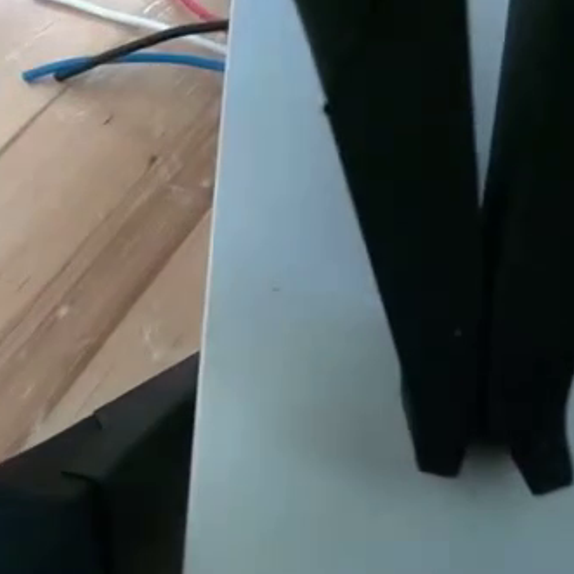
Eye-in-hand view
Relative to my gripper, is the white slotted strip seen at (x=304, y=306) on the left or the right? left
